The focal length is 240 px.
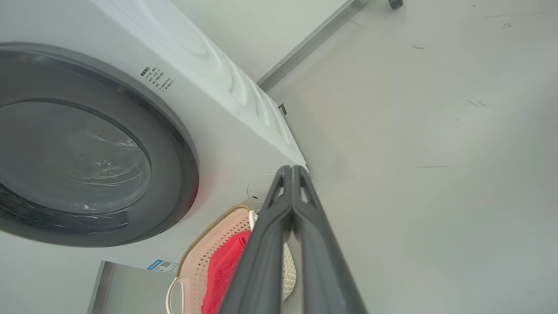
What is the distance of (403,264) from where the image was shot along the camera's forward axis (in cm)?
41.2

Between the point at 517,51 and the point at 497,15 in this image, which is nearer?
the point at 517,51

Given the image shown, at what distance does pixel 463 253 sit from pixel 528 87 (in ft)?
1.121

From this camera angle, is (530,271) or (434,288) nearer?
(530,271)

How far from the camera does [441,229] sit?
0.399 metres

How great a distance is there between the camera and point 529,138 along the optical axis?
37.6 centimetres

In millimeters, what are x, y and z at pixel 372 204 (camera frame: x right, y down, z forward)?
(203, 103, 512)

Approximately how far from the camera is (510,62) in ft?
1.522

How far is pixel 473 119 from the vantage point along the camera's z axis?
1.508ft

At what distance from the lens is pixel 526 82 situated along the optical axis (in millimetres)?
423

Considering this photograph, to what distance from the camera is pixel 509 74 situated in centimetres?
45.4

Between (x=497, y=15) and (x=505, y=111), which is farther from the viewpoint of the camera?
(x=497, y=15)

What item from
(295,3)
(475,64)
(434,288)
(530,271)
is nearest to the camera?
(530,271)

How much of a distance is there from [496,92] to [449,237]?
12.35 inches

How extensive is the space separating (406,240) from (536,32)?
20.46 inches

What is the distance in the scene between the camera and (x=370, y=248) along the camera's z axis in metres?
0.467

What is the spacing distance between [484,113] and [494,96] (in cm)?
4.4

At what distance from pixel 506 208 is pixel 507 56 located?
351 millimetres

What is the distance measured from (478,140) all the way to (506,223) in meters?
0.164

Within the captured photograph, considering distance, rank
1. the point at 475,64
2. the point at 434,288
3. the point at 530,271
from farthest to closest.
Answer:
the point at 475,64
the point at 434,288
the point at 530,271

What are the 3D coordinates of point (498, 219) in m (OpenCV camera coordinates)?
(0.338, 0.097, 0.351)

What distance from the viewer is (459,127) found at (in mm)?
471

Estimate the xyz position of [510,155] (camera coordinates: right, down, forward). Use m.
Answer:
(0.395, -0.002, 0.385)
